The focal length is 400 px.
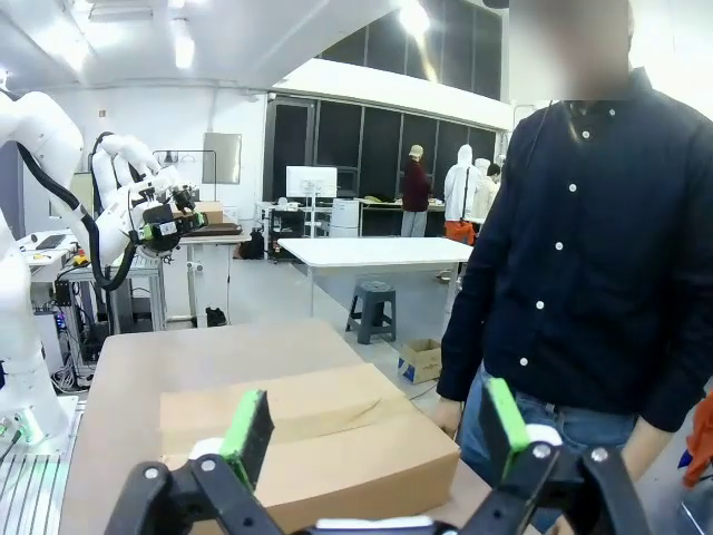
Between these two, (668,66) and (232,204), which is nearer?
(668,66)

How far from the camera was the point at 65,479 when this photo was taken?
55.8 centimetres

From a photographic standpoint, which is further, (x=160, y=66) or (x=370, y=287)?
(x=160, y=66)

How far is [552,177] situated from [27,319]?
3.061 ft

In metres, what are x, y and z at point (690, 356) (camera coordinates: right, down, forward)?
(0.413, 0.099, 0.372)

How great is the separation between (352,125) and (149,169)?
446.2 cm

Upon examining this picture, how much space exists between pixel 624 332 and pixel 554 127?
298 millimetres

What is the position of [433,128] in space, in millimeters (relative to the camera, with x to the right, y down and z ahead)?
(1265, -2424, 6271)

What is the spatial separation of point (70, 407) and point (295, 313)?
2.521 m

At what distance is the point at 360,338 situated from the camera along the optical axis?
2.926 meters

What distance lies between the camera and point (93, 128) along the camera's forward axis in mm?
4623

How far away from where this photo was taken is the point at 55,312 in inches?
71.78

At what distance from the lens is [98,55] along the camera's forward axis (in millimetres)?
3415

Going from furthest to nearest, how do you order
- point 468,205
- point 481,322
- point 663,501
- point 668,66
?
point 468,205
point 668,66
point 663,501
point 481,322

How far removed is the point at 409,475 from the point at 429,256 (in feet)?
5.460

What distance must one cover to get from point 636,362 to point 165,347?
92.8cm

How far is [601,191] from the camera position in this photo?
17.31 inches

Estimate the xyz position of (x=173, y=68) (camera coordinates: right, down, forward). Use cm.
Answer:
(-230.7, -260.9, 425.5)

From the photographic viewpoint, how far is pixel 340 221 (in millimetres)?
5059

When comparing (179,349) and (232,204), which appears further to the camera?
(232,204)

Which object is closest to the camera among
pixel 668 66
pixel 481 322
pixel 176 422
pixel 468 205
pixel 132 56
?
pixel 176 422

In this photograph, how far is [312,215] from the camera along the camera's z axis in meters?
4.768

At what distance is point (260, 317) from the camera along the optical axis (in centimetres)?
313.6
